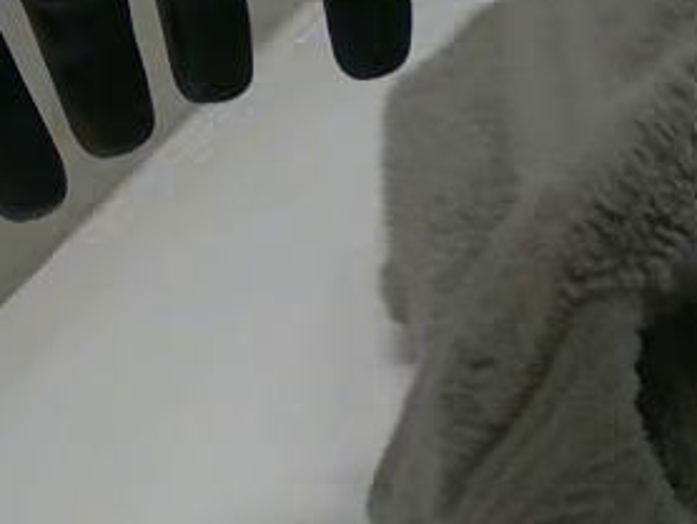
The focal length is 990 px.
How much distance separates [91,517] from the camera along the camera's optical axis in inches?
14.03

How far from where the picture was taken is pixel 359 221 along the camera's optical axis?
429mm

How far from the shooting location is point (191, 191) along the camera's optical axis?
63.4cm

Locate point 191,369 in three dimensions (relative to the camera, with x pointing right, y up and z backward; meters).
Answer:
(-0.065, -0.045, -0.408)

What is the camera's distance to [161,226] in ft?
1.998

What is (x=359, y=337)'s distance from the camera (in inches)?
13.61

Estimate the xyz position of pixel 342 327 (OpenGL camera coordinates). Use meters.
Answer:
(-0.002, -0.024, -0.360)

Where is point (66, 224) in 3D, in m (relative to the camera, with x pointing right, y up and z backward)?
(-0.208, 0.026, -0.739)

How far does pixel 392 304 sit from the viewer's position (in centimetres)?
35.4

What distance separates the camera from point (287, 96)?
68.7cm

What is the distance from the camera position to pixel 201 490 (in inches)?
12.87

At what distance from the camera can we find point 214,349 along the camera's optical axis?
0.410 m
